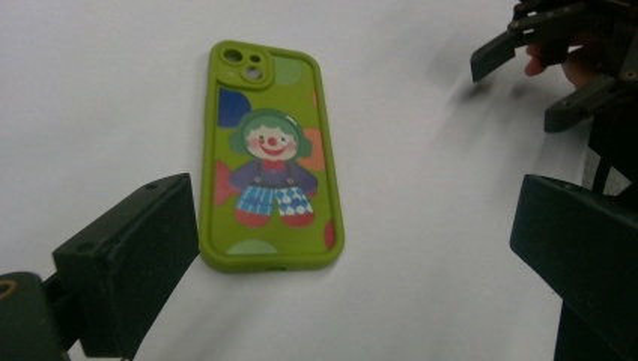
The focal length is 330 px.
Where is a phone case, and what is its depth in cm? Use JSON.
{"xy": [271, 223], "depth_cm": 17.1}
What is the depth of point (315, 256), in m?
0.17
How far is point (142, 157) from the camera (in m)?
0.18
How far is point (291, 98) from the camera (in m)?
0.21
